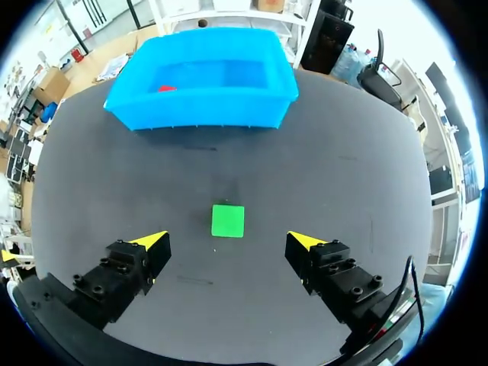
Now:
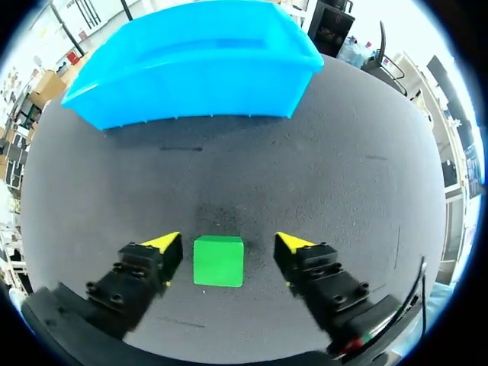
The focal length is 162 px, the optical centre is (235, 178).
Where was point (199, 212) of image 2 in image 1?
[213, 192]
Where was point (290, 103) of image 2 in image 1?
[276, 119]
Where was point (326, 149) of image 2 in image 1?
[304, 151]
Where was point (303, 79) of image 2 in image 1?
[285, 104]
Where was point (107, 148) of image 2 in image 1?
[138, 145]
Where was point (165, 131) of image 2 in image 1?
[188, 135]
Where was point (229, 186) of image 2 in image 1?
[234, 175]
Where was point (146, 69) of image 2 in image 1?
[181, 93]
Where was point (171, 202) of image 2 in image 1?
[193, 185]
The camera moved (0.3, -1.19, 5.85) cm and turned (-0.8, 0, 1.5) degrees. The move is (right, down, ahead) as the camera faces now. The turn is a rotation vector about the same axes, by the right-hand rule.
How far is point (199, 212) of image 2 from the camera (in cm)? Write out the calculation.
Match in image 1: (213, 192)
Lens distortion: small
With the camera's turn undone = (213, 192) rotated by (0.8, 0, -1.5) degrees = (213, 190)
Parallax in y = 190 - 212 = -22 px
Pixels from centre = 190 - 178 = 12 px
Depth = (focal length × move down - pixels from centre × move ahead) / parallax = (162 × (-1.19) - 12 × 5.85) / (-22) = (-192.78 - 70.2) / (-22) = -262.98 / (-22) = 12.0 cm
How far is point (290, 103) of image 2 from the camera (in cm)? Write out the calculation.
Match in image 1: (276, 119)
Lens distortion: too large to triangulate
Estimated depth ≈ 11.7 cm
